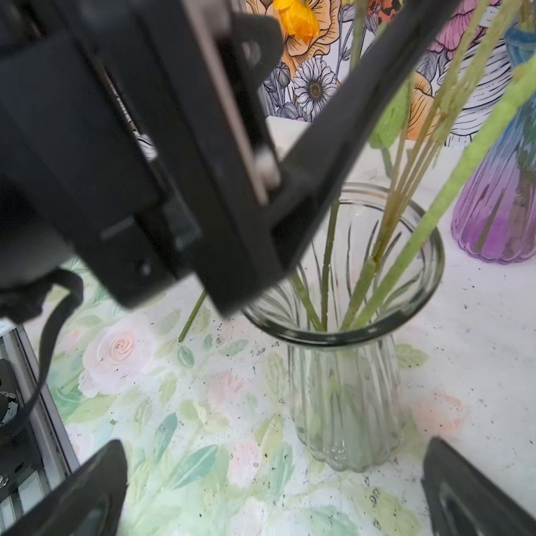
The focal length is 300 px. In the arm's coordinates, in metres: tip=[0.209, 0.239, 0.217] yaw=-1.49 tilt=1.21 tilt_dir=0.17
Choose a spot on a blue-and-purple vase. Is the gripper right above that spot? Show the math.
Blue-and-purple vase: at (526, 194)
Going straight down, the gripper lands at: (329, 526)
Gap right in the picture: about 0.241 m
Gap up in the picture: about 0.241 m
Picture right, in the arm's axes = (cos(yaw), sin(yaw)) = (cos(-1.49), sin(-1.49)) = (0.081, -0.997)
Picture up, in the arm's axes = (-sin(yaw), cos(yaw)) = (0.997, 0.081)
Move = gap right * picture right + gap up * picture up = 0.241 * (0.081, -0.997) + 0.241 * (0.997, 0.081) = (0.260, -0.221) m
New position = tip + move = (0.209, 0.239) + (0.260, -0.221) = (0.469, 0.018) m
Length of the move = sqrt(0.260^2 + (-0.221)^2) = 0.341 m
Lined up (within 0.02 m)? 0.341 >= 0.02, so no
